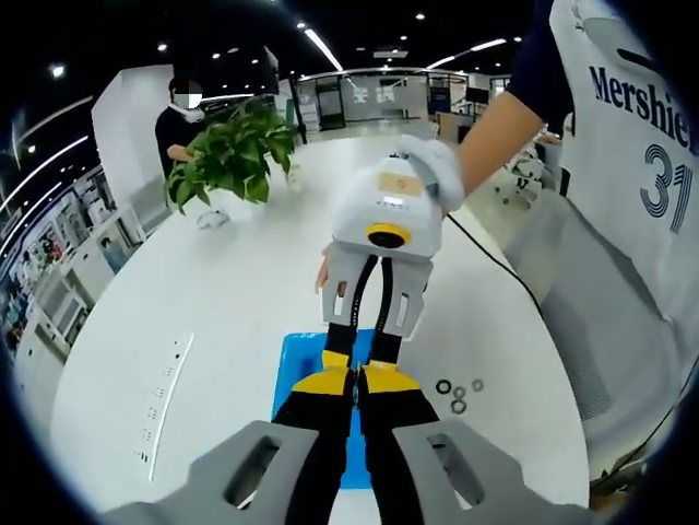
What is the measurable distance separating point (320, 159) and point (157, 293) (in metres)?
0.985

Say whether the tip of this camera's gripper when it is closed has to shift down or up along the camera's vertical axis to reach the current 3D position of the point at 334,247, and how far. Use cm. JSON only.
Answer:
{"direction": "up", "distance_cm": 7.2}

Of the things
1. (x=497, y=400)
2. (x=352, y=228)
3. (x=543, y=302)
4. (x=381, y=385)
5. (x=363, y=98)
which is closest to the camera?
(x=381, y=385)

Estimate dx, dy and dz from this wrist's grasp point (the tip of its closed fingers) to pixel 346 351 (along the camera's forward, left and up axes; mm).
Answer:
(52, 9, -8)

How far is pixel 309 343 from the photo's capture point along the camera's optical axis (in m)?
0.259

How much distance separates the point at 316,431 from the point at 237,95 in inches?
254.40

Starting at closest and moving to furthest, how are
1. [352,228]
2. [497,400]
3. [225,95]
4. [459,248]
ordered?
1. [352,228]
2. [497,400]
3. [459,248]
4. [225,95]

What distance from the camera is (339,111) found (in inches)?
208.58

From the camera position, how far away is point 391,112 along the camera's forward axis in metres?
5.183

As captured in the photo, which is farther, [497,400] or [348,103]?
[348,103]

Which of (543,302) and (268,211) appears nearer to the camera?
(543,302)

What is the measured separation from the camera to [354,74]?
4607 millimetres

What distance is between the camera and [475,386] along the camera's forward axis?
22.1 cm

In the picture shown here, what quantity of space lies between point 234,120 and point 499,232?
2.028 m

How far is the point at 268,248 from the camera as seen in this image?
49.8cm

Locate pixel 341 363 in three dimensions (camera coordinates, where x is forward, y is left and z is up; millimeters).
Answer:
(164, 9, -75)

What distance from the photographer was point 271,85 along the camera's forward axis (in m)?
1.324

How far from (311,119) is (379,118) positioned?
1893 millimetres

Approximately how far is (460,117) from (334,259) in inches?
213.93

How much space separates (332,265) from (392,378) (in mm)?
109

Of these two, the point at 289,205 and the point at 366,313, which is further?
the point at 289,205

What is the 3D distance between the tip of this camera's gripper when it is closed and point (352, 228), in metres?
0.084

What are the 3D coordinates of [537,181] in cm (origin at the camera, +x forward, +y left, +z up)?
(170.9, -191.3, 86.8)

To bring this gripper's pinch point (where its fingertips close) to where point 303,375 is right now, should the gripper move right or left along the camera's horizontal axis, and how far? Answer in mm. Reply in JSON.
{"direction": "left", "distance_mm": 66}

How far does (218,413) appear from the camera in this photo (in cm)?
21.5

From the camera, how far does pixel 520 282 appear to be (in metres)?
0.333

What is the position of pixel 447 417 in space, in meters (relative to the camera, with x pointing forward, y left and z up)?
(0.200, -0.104, -0.169)
